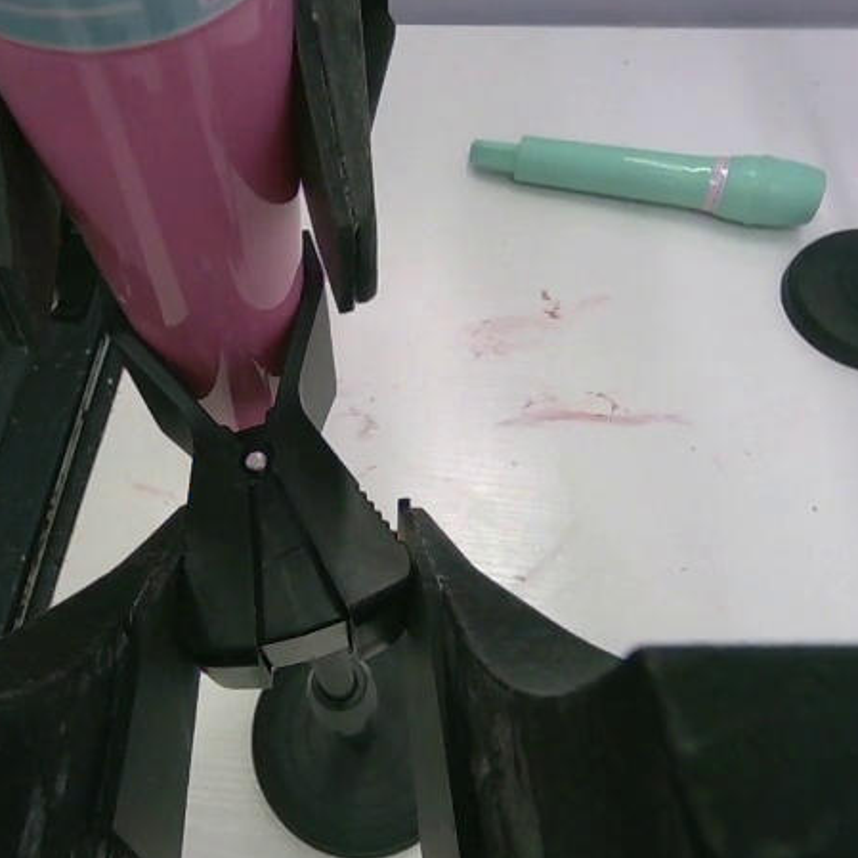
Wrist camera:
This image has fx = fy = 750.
Q: I need to line up with the pink microphone @ (142, 77). How far sideways?
A: 1.3 cm to the left
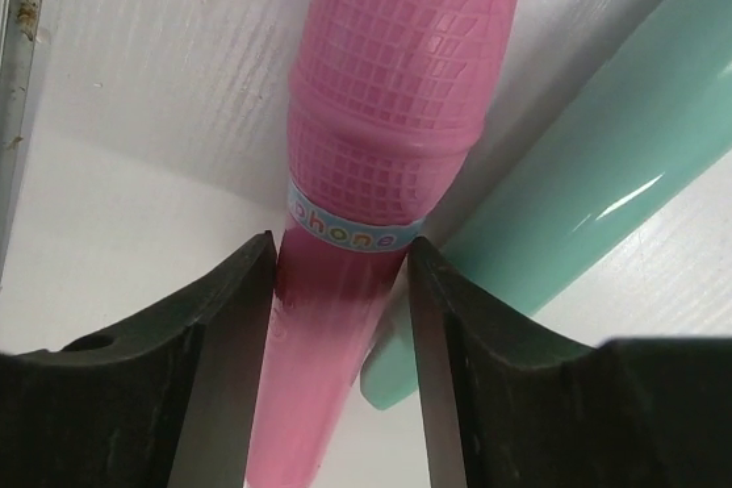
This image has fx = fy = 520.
Q: I need to line up with the pink plastic microphone @ (393, 76). How far sideways?
A: 1.2 cm to the right
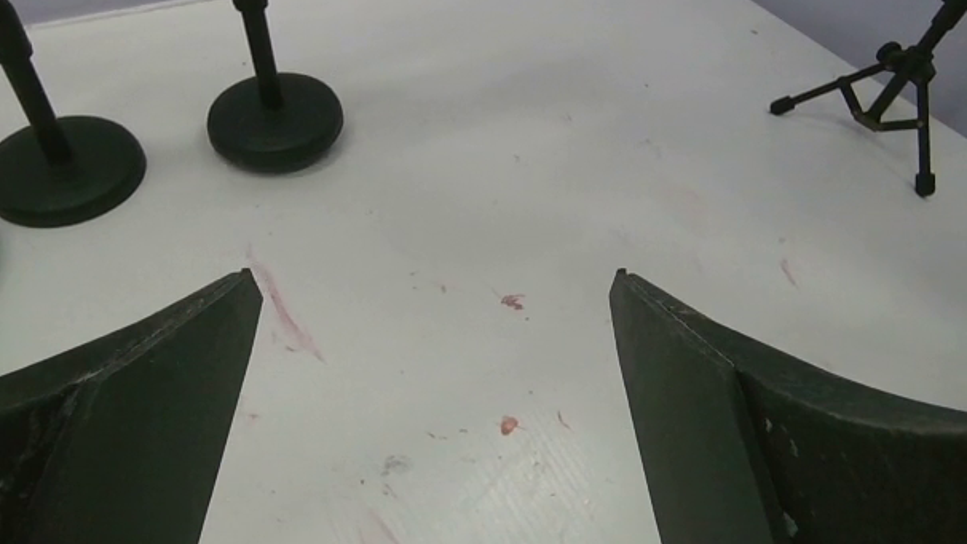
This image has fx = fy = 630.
Q: I need to line up with the round stand @ (32, 193). How far sideways?
A: 30.0 cm to the left
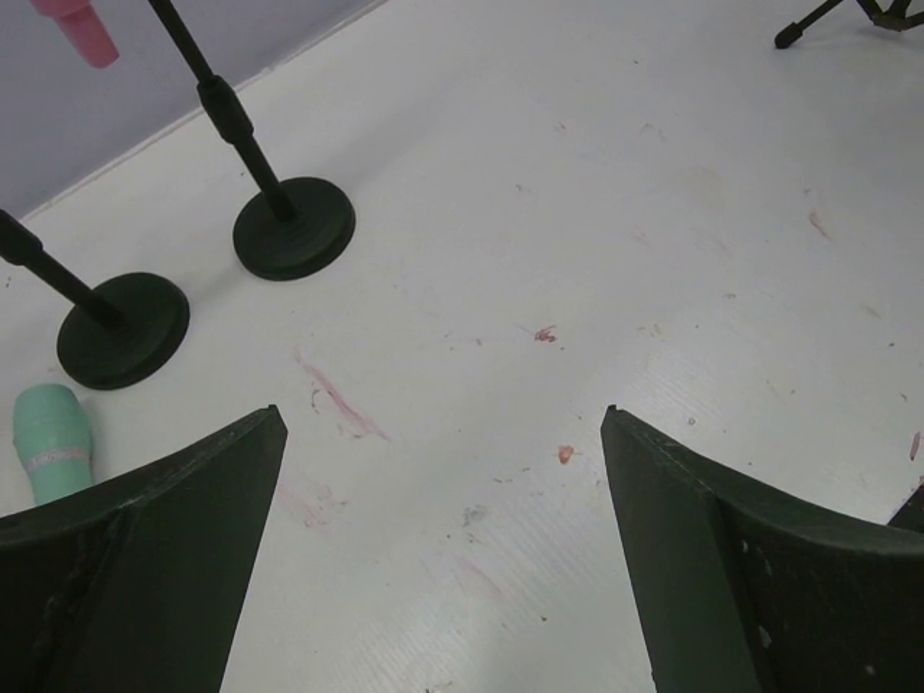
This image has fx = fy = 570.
Q: I need to line up with the mint green microphone @ (52, 436). How far sideways?
A: 28.5 cm to the left
